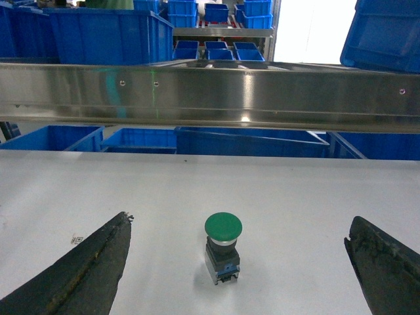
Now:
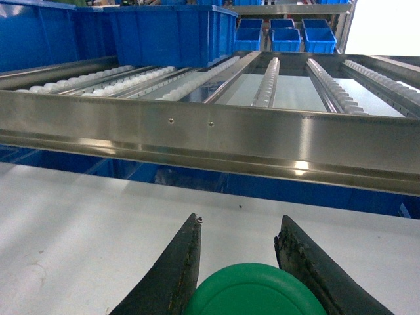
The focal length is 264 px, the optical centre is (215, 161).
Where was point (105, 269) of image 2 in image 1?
[68, 210]
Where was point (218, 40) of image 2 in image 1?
[158, 44]
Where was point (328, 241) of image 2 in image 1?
[256, 175]
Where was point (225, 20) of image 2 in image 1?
[163, 29]
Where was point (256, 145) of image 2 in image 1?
[193, 100]
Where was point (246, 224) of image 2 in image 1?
[191, 171]
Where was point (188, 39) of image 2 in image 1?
[129, 40]
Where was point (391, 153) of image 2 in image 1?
[290, 98]
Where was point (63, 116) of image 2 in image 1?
[17, 84]
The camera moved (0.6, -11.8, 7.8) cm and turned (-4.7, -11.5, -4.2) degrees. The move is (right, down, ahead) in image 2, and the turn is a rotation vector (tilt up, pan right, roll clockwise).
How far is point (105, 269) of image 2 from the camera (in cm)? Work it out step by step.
Same point in image 1: (68, 210)
Lens distortion: small
Corrected for the turn = (68, 210) rotated by (4.7, 11.5, 4.2) degrees = (130, 177)
Disparity in y = 177 - 269 = -92 px
Pixels from centre = 177 - 161 = 16 px
Depth = (focal length * move down - pixels from centre * move ahead) / disparity = (264 * (-11.8) - 16 * 7.8) / (-92) = (-3115.2 - 124.8) / (-92) = -3240 / (-92) = 35.2 cm
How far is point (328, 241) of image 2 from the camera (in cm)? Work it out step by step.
Same point in image 1: (256, 175)
Lens distortion: small
Corrected for the turn = (256, 175) rotated by (4.7, 11.5, 4.2) degrees = (312, 159)
Disparity in y = 159 - 241 = -82 px
Pixels from centre = 159 - 161 = -2 px
Depth = (focal length * move down - pixels from centre * move ahead) / disparity = (264 * (-11.8) - (-2) * 7.8) / (-82) = (-3115.2 - (-15.6)) / (-82) = -3099.6 / (-82) = 37.8 cm
